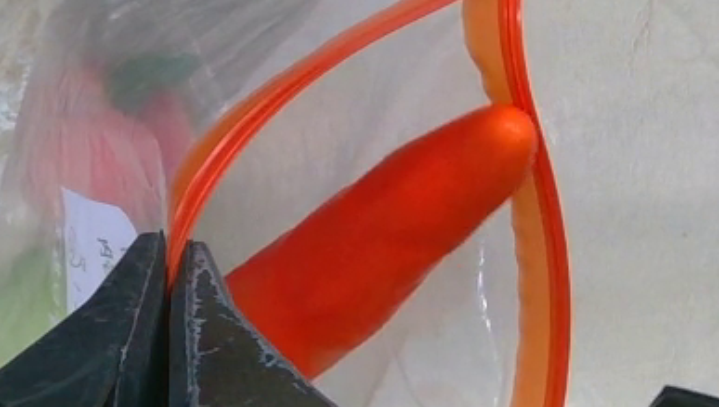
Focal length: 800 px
Q: Say the depth of pixel (706, 88).
A: It's 445 millimeters away.
Q: So how far away from us is pixel (75, 290) in this picture?
A: Depth: 371 millimeters.
Q: What is the true 3D distance from pixel (184, 62) to pixel (75, 290)?
A: The distance is about 123 millimeters.
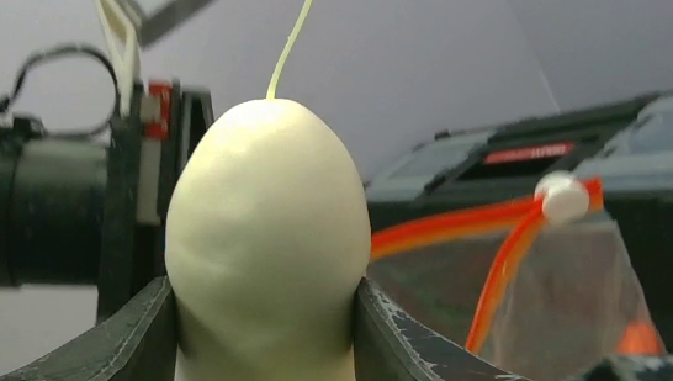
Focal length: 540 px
Q: Say the depth of pixel (244, 222).
A: It's 112 millimeters away.
Q: So how far away from us is pixel (10, 350) in this picture?
A: Depth: 502 millimeters.
Q: What is the true 3D distance from pixel (491, 86) to pixel (174, 257)?
A: The distance is about 656 millimeters.
